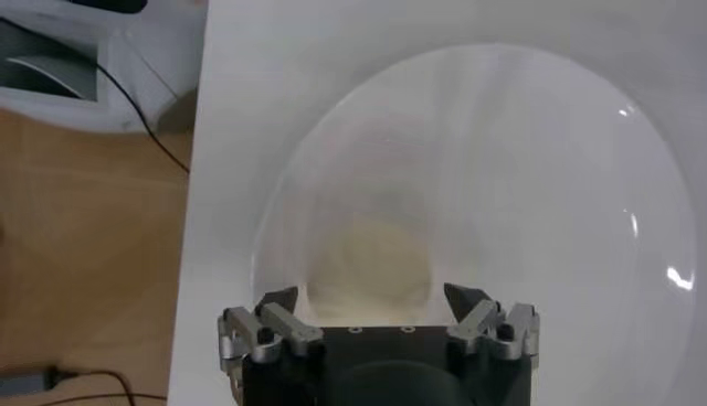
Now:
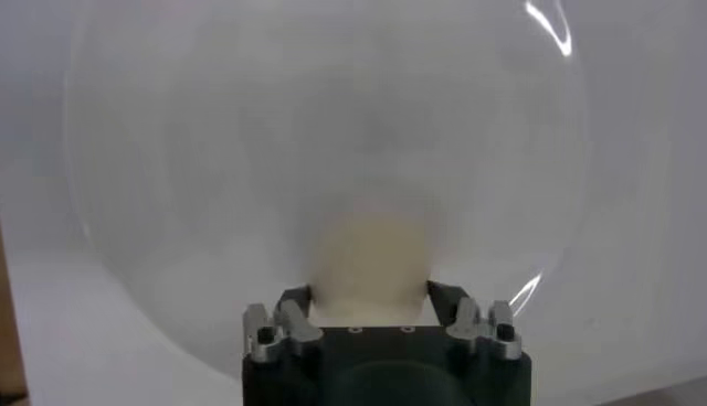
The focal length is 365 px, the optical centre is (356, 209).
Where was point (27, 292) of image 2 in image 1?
[185, 353]
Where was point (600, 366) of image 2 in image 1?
out of view
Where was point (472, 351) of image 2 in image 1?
on the gripper
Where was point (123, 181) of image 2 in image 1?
[282, 281]
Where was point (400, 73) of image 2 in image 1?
[520, 218]
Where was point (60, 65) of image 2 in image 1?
[253, 179]
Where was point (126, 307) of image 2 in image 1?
hidden
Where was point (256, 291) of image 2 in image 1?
hidden
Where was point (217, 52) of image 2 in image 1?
[375, 186]
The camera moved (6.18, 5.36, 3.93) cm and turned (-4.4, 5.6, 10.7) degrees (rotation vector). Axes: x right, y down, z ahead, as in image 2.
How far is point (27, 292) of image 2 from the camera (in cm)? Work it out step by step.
Match in image 1: (185, 353)
Lens distortion: small
Corrected for the turn = (185, 353) rotated by (4.4, -5.6, -10.7) degrees = (174, 360)
Parallax in x = 174 − 27 = 147 px
Pixels from centre = 174 − 356 = -182 px
Depth = (focal length × move right − pixels from centre × move ahead) / parallax = (365 × 6.18 − (-182) × 3.93) / 147 = (2255.7 − (-715.26)) / 147 = 2970.96 / 147 = 20.2 cm
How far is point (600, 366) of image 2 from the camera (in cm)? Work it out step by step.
Match in image 1: out of view, so can't triangulate
Estimated depth ≈ 32.2 cm
